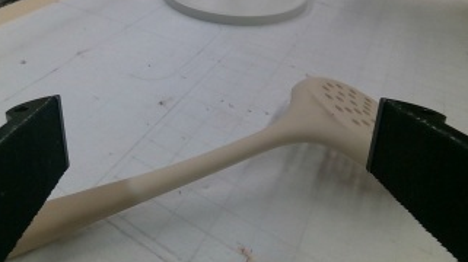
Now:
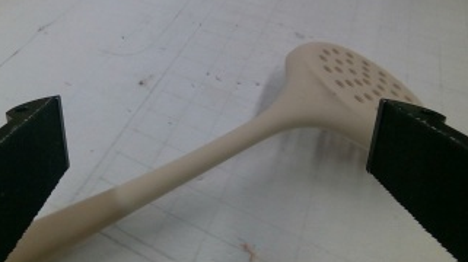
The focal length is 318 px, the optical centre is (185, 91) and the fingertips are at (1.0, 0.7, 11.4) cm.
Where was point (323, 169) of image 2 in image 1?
[323, 190]
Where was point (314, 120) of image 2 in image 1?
[312, 135]
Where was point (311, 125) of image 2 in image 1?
[310, 141]
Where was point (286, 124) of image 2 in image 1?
[287, 138]
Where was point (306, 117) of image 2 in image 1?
[306, 132]
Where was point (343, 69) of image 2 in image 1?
[344, 99]
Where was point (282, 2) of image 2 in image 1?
[295, 48]
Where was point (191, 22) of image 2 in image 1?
[211, 58]
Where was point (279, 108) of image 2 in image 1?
[282, 124]
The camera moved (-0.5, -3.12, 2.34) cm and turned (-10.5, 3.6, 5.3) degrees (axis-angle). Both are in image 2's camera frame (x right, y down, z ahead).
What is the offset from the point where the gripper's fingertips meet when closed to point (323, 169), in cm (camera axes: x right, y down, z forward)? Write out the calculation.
Match in image 1: (323, 190)
Lens distortion: small
Without the rotation = (323, 190) rotated by (10.5, -3.6, -5.3) degrees = (301, 116)
Parallax in y = 116 - 169 = -53 px
Pixels from centre = 116 - 91 = 25 px
Depth = (focal length * move down - pixels from centre * move ahead) / parallax = (318 * (-3.12) - 25 * 2.34) / (-53) = (-992.16 - 58.5) / (-53) = -1050.66 / (-53) = 19.8 cm
Right of the camera = (x - centre x) * depth / focal length = (323 - 185) * 19.8 / 318 = 8.6 cm
Down from the camera = (y - centre y) * depth / focal length = (169 - 91) * 19.8 / 318 = 4.9 cm
Offset = (right, down, depth) - fingertips = (8.6, 4.9, 19.8) - (1.0, 0.7, 11.4) = (7.6, 4.2, 8.4) cm
Would the fingertips close on that exact spot? no
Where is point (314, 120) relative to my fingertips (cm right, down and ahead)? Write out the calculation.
Match in image 1: (312, 135)
Lens distortion: small
Without the rotation = (312, 135) rotated by (10.5, -3.6, -5.3) degrees = (290, 66)
Parallax in y = 66 - 120 = -54 px
Pixels from centre = 66 - 91 = -25 px
Depth = (focal length * move down - pixels from centre * move ahead) / parallax = (318 * (-3.12) - (-25) * 2.34) / (-54) = (-992.16 - (-58.5)) / (-54) = -933.66 / (-54) = 17.3 cm
Right of the camera = (x - centre x) * depth / focal length = (314 - 185) * 17.3 / 318 = 7.0 cm
Down from the camera = (y - centre y) * depth / focal length = (120 - 91) * 17.3 / 318 = 1.6 cm
Offset = (right, down, depth) - fingertips = (7.0, 1.6, 17.3) - (1.0, 0.7, 11.4) = (6.0, 0.9, 5.9) cm
Would the fingertips close on that exact spot? no
